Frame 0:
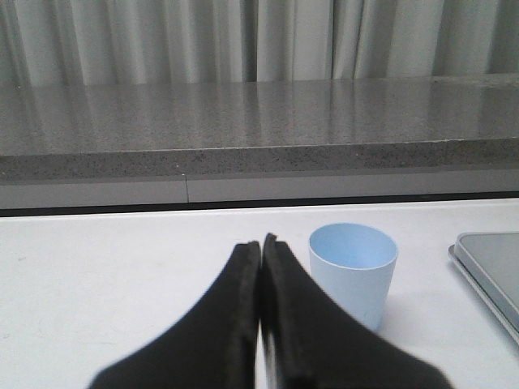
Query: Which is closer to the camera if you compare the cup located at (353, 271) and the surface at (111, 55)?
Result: cup located at (353, 271)
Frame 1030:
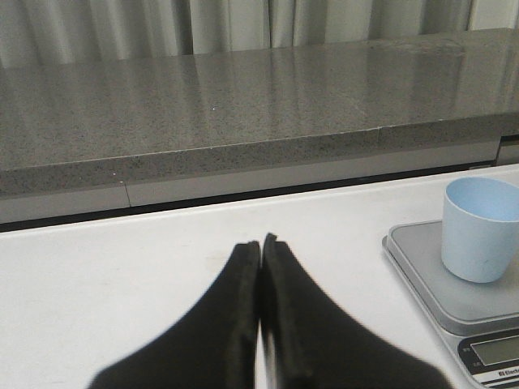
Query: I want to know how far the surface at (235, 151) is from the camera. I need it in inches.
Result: 22.0
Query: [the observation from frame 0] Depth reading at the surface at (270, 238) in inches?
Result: 4.7
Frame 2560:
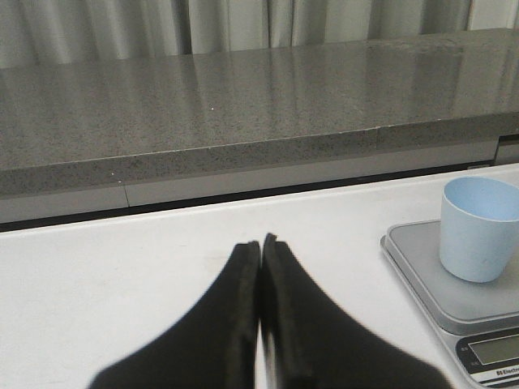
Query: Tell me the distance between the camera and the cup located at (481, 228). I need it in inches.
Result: 13.7
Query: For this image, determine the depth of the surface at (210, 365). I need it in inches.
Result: 2.4
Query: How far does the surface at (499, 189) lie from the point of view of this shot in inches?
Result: 15.3
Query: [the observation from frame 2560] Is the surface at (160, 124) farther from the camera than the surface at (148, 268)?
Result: Yes.
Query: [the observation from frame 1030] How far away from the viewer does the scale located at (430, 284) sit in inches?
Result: 15.4
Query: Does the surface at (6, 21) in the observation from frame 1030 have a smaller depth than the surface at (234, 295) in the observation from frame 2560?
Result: No.
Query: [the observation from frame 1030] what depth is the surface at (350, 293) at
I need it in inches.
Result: 17.0
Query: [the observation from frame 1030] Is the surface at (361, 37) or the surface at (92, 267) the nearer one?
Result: surface at (92, 267)
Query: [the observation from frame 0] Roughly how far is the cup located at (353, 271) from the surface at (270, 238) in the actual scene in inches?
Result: 8.5
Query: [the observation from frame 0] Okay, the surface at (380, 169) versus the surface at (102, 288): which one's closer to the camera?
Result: surface at (102, 288)
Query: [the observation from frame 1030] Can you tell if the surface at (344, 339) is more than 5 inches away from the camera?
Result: No.
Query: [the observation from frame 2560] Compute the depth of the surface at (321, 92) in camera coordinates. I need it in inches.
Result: 29.1
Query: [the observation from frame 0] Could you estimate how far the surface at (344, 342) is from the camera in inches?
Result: 2.6
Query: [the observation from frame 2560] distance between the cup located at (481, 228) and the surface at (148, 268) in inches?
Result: 14.1
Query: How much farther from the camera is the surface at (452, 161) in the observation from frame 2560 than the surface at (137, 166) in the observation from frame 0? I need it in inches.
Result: 3.7
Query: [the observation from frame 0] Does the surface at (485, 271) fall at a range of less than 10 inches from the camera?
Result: No.
